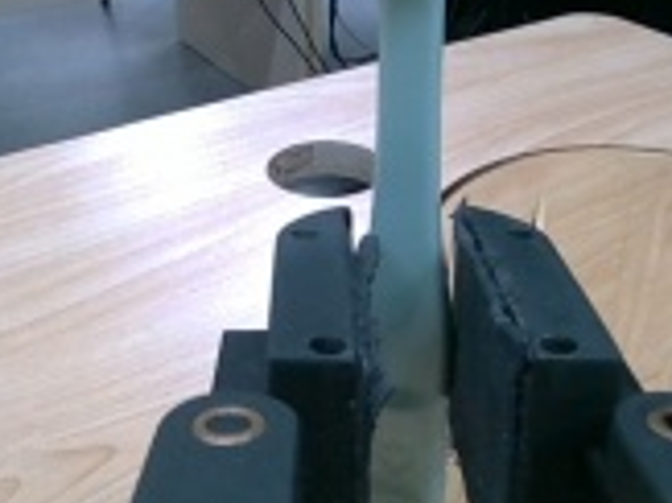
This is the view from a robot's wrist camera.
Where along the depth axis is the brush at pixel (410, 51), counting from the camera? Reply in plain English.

Approximately 9.1 centimetres.

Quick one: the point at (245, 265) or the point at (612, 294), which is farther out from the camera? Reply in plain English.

Farther: the point at (245, 265)

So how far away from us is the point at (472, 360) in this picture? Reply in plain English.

Close to 9.2 centimetres.

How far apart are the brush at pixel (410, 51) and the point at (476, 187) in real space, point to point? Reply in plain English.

They're about 7.2 centimetres apart.

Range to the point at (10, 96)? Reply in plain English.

About 182.3 centimetres from the camera.

